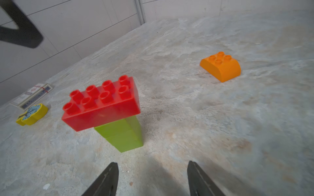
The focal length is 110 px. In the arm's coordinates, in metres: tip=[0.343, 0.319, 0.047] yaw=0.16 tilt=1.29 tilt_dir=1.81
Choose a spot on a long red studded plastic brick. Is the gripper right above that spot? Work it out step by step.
Long red studded plastic brick: pixel (101, 103)
Going straight down, the gripper lands at: (160, 177)
Gap right in the image ≈ -0.029 m
Gap up in the image ≈ 0.029 m
Image right, in the arm's axes = (cos(yaw), sin(yaw)) = (cos(0.16), sin(0.16)) = (0.987, 0.159)
Image up, in the arm's axes = (-sin(yaw), cos(yaw)) = (-0.159, 0.987)
Move = gap right × image right + gap up × image up = -0.029 × (0.987, 0.159) + 0.029 × (-0.159, 0.987) = (-0.033, 0.024) m
Goal = tip + move = (0.343, 0.319) + (-0.033, 0.024) = (0.310, 0.343) m
Distance to move = √((-0.033)² + 0.024²) = 0.041 m
Lined up (within 0.02 m)? 0.041 ≥ 0.02, so no
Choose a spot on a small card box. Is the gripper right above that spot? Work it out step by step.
Small card box: pixel (32, 94)
Going straight down, the gripper lands at: (160, 177)
Gap right in the image ≈ -0.366 m
Gap up in the image ≈ 0.215 m
Image right, in the arm's axes = (cos(yaw), sin(yaw)) = (cos(0.16), sin(0.16)) = (0.987, 0.159)
Image up, in the arm's axes = (-sin(yaw), cos(yaw)) = (-0.159, 0.987)
Move = gap right × image right + gap up × image up = -0.366 × (0.987, 0.159) + 0.215 × (-0.159, 0.987) = (-0.395, 0.154) m
Goal = tip + move = (0.343, 0.319) + (-0.395, 0.154) = (-0.052, 0.473) m
Distance to move = √((-0.395)² + 0.154²) = 0.424 m
Lined up (within 0.02 m)? 0.424 ≥ 0.02, so no
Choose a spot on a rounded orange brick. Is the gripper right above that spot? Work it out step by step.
Rounded orange brick: pixel (221, 68)
Going straight down, the gripper lands at: (160, 177)
Gap right in the image ≈ 0.109 m
Gap up in the image ≈ 0.128 m
Image right, in the arm's axes = (cos(yaw), sin(yaw)) = (cos(0.16), sin(0.16)) = (0.987, 0.159)
Image up, in the arm's axes = (-sin(yaw), cos(yaw)) = (-0.159, 0.987)
Move = gap right × image right + gap up × image up = 0.109 × (0.987, 0.159) + 0.128 × (-0.159, 0.987) = (0.087, 0.144) m
Goal = tip + move = (0.343, 0.319) + (0.087, 0.144) = (0.430, 0.463) m
Distance to move = √(0.087² + 0.144²) = 0.168 m
Lined up (within 0.02 m)? 0.168 ≥ 0.02, so no
